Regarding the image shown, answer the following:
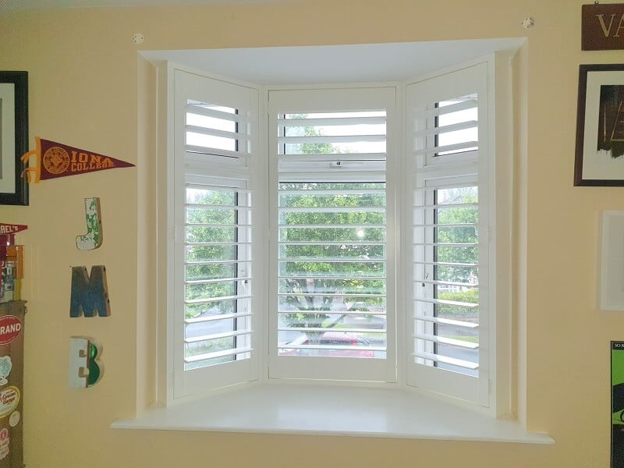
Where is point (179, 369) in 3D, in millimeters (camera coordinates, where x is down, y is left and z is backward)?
(566, 552, -1896)

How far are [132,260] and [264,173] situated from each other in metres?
0.72

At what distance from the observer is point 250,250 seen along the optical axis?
2096 millimetres

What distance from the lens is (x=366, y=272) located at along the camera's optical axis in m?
2.09

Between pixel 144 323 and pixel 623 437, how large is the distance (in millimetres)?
1825

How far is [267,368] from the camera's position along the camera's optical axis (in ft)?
6.96

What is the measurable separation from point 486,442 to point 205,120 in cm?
172

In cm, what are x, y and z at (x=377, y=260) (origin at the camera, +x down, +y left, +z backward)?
(12, -30, -206)

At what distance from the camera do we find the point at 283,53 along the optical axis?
1.78 metres

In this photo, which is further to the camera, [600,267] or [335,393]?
[335,393]

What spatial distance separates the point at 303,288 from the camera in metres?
2.12

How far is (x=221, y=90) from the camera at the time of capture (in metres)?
2.02

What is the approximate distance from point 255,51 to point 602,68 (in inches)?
49.6

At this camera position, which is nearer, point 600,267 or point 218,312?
point 600,267

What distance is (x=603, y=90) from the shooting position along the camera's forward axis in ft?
5.26

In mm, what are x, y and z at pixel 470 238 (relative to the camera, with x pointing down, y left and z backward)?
(18, -657, -1877)

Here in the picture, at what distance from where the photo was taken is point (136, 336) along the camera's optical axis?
5.79ft

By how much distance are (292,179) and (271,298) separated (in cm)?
57

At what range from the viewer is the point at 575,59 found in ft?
5.33

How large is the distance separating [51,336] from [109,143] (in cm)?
79

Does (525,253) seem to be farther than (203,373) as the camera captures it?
No
